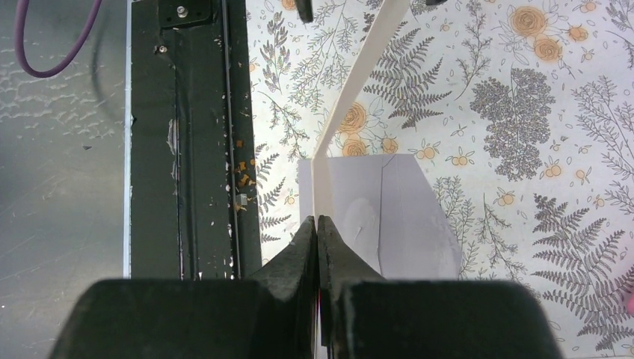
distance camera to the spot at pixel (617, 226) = 32 cm
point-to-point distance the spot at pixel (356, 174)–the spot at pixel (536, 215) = 19 cm
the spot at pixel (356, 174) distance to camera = 36 cm
